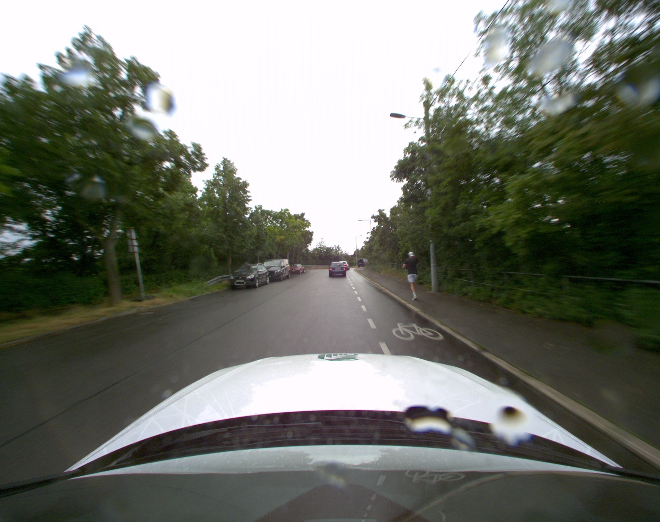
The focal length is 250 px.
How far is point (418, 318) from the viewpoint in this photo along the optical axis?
9.50 meters

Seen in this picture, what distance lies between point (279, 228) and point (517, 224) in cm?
2712

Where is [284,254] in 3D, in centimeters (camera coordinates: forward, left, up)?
(4012, 821, 78)

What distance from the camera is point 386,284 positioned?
14764 millimetres

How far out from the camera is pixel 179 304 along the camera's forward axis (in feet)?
33.5

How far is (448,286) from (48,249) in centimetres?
1850

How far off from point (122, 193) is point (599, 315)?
12.5m

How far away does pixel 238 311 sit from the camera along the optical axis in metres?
7.95

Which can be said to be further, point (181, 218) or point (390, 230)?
point (390, 230)

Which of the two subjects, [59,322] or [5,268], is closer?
[59,322]

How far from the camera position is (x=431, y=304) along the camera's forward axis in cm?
818

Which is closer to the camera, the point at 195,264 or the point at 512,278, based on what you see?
the point at 512,278

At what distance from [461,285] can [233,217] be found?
47.0ft

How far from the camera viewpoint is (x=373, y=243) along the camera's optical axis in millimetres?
29301

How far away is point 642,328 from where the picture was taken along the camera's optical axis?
3.74 m

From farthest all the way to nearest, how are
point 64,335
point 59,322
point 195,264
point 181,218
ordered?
point 195,264 → point 181,218 → point 59,322 → point 64,335

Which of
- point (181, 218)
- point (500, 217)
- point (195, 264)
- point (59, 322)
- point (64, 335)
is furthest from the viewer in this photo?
point (195, 264)

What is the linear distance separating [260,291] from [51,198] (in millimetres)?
8534

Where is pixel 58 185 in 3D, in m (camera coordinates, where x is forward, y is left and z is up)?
(7.05, 7.87, 2.07)

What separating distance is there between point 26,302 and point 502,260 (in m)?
16.4

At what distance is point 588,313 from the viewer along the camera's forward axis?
15.8 feet

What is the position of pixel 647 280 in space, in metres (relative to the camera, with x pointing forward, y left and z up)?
(4.01, -5.08, -0.33)

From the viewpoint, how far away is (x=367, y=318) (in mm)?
6691
